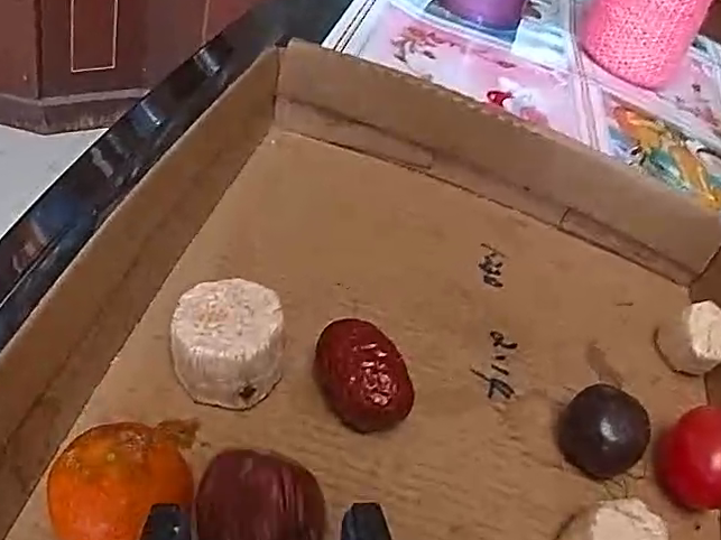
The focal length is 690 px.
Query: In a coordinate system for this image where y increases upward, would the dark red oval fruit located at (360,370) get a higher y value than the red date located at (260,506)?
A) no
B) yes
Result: B
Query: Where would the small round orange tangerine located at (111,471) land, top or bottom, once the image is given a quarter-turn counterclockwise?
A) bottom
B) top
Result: A
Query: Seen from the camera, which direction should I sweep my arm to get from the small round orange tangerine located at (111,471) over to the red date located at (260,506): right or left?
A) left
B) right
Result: B
